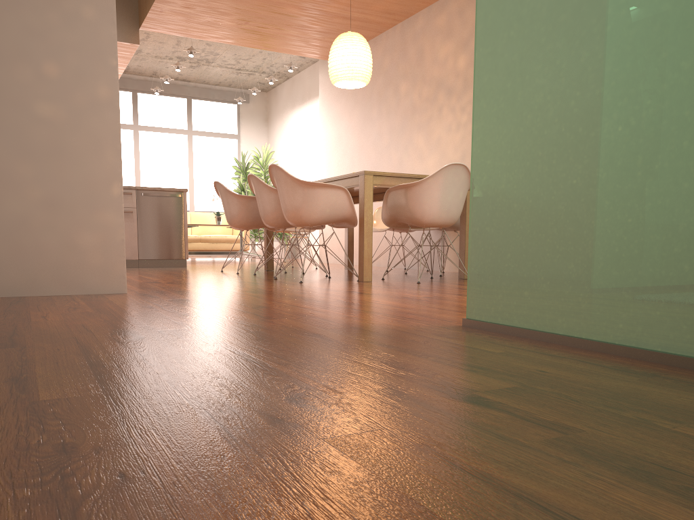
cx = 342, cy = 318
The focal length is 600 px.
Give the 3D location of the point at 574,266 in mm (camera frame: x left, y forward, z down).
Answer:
(-641, 1653, -143)

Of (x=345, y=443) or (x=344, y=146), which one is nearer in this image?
(x=345, y=443)

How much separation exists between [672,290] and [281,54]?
9.71m

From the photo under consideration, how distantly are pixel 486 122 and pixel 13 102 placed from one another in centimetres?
240

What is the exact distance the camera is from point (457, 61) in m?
5.99

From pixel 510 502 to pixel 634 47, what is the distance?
1292 millimetres

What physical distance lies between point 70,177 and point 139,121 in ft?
29.6

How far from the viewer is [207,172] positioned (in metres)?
12.0

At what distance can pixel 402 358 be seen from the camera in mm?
1481

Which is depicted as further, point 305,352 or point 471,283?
point 471,283

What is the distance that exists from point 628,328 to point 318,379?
0.83 metres

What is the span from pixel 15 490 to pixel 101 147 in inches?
114

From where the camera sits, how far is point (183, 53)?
9.91 m

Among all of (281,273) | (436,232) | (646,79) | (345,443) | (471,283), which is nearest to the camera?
(345,443)

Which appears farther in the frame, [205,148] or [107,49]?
[205,148]

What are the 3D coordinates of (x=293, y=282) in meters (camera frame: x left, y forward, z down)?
(0.36, 4.34, -0.26)

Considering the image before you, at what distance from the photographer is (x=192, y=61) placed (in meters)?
10.4

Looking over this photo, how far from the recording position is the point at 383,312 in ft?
8.13

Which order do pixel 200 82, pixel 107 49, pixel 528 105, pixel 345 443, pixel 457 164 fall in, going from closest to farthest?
pixel 345 443, pixel 528 105, pixel 107 49, pixel 457 164, pixel 200 82

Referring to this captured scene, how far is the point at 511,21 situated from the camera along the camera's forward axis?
1811 mm

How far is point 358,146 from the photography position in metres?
7.80

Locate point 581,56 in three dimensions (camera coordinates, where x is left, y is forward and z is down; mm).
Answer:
(-637, 1596, -698)

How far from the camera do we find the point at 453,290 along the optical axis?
3715 mm
